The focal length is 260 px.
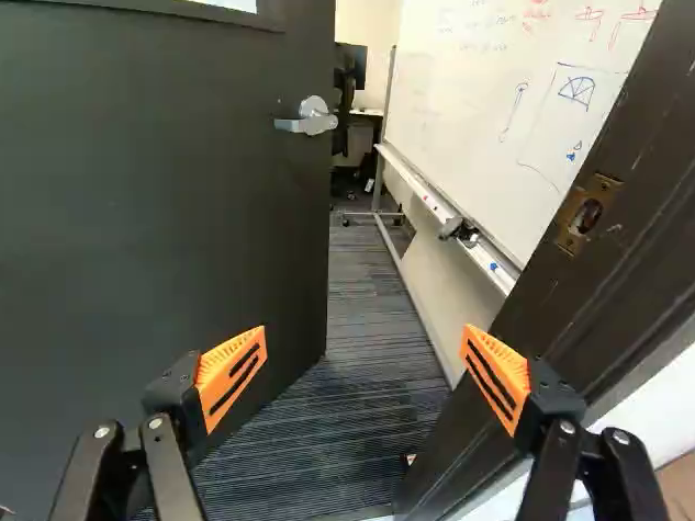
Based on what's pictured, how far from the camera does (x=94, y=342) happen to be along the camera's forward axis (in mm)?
473

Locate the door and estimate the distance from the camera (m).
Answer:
(127, 217), 0.442 m

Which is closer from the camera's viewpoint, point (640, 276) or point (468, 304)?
point (640, 276)

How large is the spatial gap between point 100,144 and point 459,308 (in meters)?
1.188

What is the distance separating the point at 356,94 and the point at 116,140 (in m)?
2.755

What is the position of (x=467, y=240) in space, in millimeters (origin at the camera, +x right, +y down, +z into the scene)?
(402, -65, 869)

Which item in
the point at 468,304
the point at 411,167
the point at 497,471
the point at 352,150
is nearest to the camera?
the point at 497,471

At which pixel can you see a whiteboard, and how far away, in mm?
[489, 106], 816 mm

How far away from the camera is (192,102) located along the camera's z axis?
448mm

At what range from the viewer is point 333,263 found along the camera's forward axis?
71.86 inches

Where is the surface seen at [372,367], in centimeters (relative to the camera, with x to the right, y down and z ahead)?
(11.5, 50.0, 118.3)

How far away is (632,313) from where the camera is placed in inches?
7.43

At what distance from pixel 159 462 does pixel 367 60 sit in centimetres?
313.4

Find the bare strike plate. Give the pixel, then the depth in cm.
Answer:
(586, 213), 23.1 cm

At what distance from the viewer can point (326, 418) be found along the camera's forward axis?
0.997 m

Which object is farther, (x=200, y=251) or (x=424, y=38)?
(x=424, y=38)

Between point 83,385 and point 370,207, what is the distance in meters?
2.341

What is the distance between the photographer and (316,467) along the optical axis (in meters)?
0.862

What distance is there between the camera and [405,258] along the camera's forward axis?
1.754 m

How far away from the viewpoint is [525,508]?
72 mm
